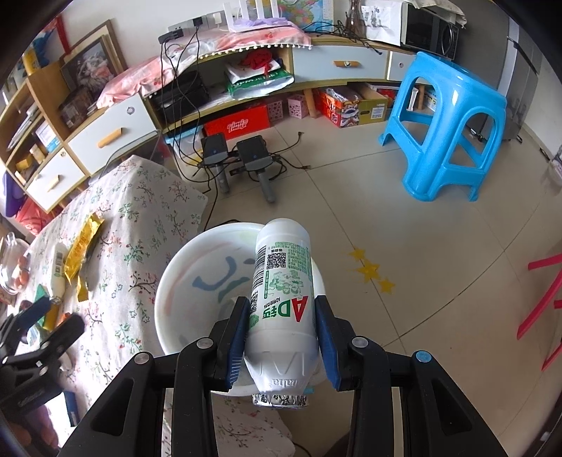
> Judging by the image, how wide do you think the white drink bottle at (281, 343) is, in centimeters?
About 3.2 centimeters.
